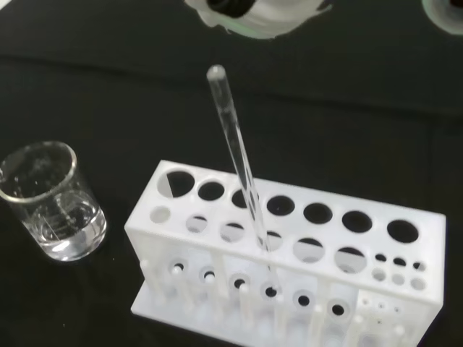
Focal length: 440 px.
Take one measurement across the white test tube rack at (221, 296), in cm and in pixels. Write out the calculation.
Real size ≈ 22.7 cm
Opposite edges: (129, 238), (442, 299)
Size in pixels = √((442 - 129)² + (299 - 238)²) = 319 px
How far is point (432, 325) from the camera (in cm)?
36.0
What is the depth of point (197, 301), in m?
0.38
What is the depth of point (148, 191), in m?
0.36
